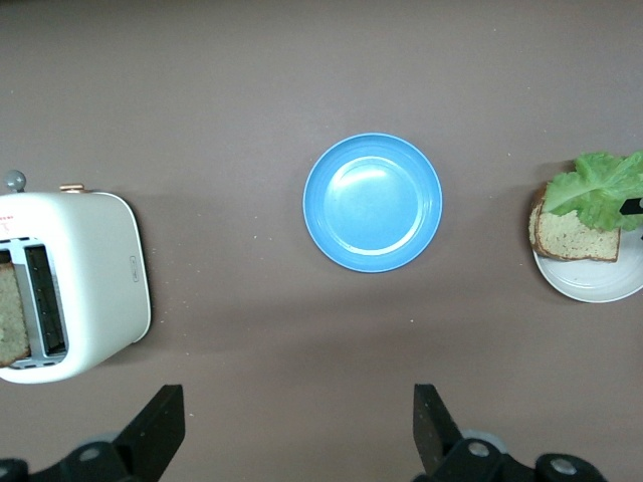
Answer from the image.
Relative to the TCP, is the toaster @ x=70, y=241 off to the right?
Nope
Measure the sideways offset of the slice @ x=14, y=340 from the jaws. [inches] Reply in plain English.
Lining my fingers up with the slice @ x=14, y=340 takes a sideways move of 13 in left.
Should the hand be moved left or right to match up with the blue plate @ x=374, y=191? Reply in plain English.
With respect to the fingers, the blue plate @ x=374, y=191 is located on the right.
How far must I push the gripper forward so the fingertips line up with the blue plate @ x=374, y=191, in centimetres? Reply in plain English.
The along-axis distance from the fingertips to the blue plate @ x=374, y=191 works out to 42 cm.
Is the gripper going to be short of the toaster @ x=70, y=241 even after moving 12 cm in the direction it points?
Yep
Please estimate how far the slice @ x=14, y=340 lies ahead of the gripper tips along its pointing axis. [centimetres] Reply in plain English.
For the fingertips to be even with the slice @ x=14, y=340, the arm must advance 26 cm.
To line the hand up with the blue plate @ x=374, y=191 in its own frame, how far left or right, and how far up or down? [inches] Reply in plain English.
To center the blue plate @ x=374, y=191 on the tool axis, the gripper moves 3 in right and 4 in up.
